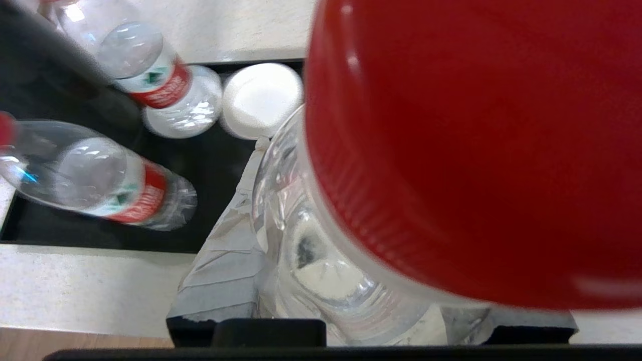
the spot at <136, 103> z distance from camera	0.41 metres.
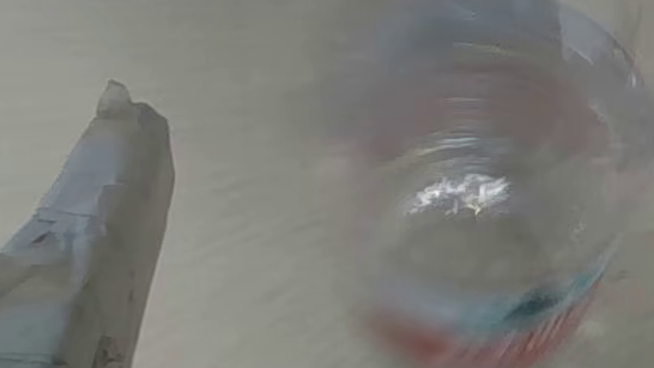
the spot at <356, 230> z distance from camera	0.26 metres.
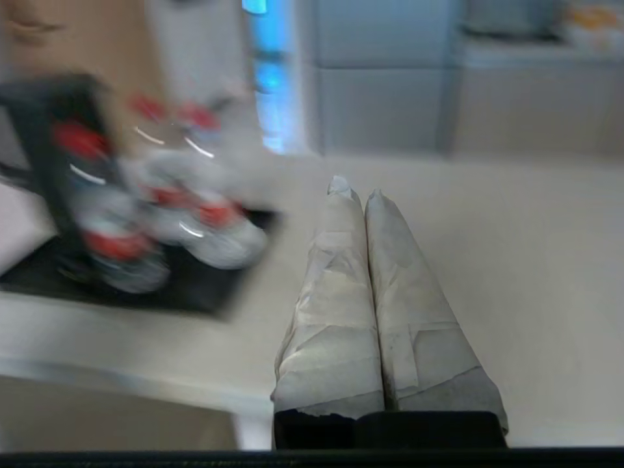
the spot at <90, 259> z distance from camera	0.57 metres.
